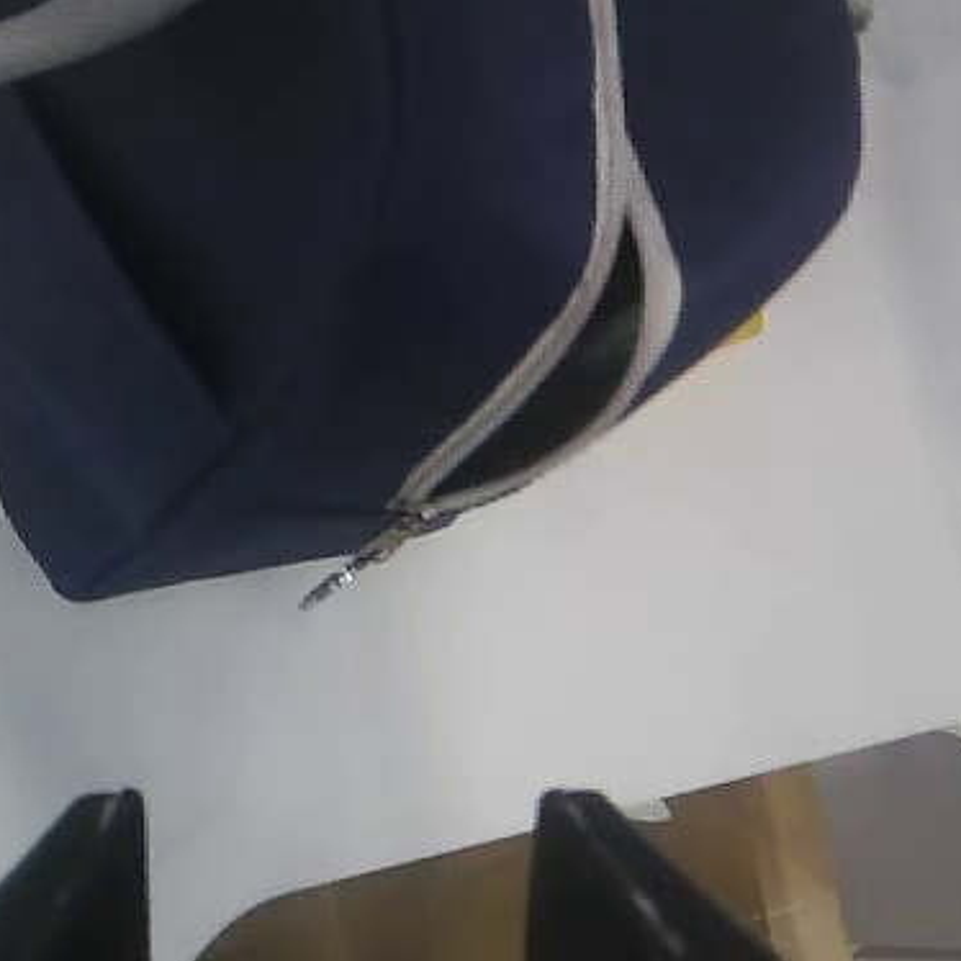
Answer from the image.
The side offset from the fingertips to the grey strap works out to 4.8 centimetres to the left.
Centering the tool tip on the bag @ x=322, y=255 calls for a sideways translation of 0.3 centimetres to the left.
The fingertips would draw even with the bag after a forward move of 14.3 centimetres.
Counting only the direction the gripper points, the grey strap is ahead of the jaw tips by 16.7 centimetres.
